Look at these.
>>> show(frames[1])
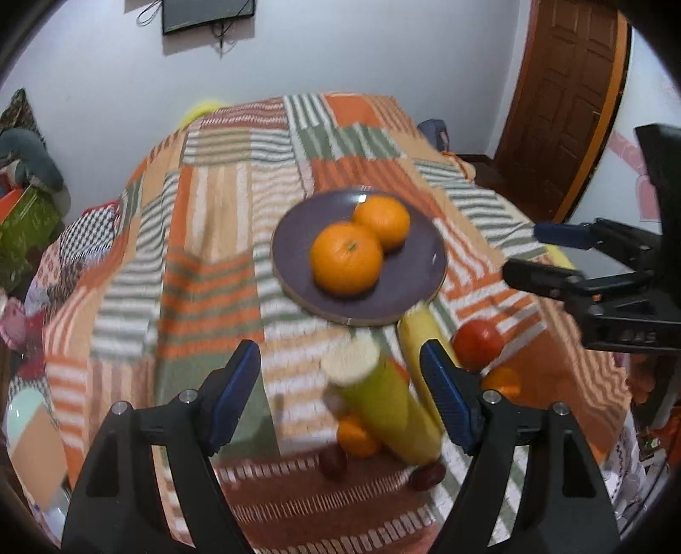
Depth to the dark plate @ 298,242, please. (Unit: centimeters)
28.4 cm
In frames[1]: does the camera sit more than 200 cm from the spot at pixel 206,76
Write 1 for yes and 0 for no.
0
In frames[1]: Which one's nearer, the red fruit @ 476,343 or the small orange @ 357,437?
the small orange
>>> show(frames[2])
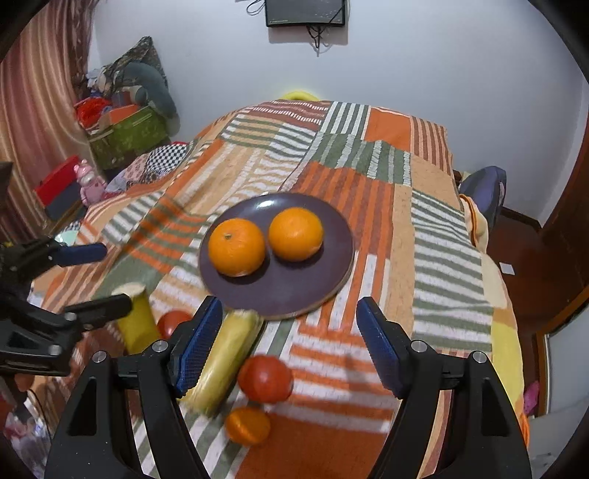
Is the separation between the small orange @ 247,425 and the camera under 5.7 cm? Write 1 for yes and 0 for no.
0
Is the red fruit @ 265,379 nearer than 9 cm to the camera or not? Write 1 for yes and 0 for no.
0
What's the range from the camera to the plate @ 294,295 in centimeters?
24.0 cm
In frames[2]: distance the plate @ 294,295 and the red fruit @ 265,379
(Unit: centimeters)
10.3 cm
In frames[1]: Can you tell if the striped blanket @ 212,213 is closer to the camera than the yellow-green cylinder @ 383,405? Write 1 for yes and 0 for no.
0
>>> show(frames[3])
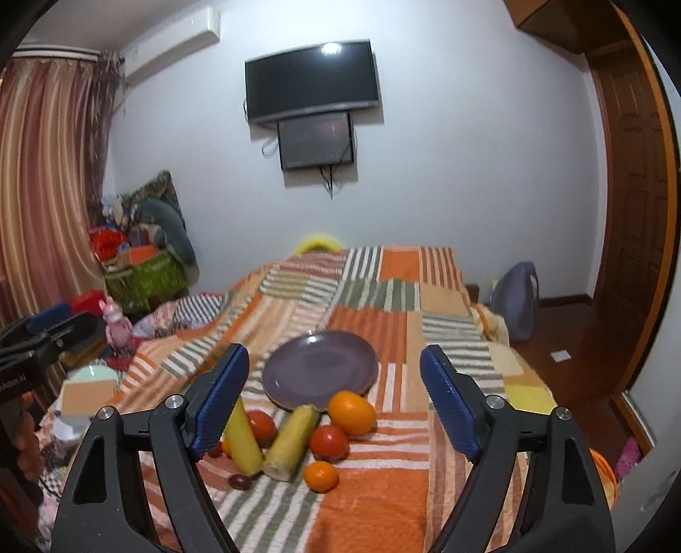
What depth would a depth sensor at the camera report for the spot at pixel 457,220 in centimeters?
136.5 cm
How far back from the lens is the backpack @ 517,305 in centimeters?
118.5 cm
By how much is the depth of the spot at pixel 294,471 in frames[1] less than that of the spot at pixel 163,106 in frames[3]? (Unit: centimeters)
111.1 cm
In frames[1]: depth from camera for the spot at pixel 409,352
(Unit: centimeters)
20.2 cm
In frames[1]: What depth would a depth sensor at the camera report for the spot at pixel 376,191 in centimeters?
33.6 cm
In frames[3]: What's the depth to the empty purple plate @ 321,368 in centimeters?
43.1 cm
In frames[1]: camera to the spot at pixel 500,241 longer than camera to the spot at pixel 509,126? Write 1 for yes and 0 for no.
0
